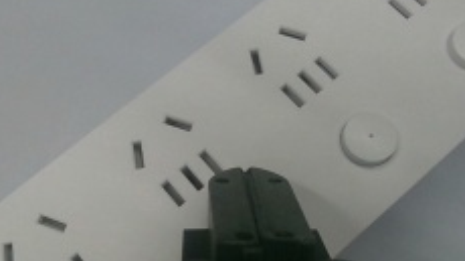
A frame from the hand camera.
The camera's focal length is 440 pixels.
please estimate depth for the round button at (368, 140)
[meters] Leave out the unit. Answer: 0.113
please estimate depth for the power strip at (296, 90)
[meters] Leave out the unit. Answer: 0.119
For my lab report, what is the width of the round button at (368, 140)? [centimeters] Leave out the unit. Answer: 1.4
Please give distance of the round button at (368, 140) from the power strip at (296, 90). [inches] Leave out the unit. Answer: 0.9
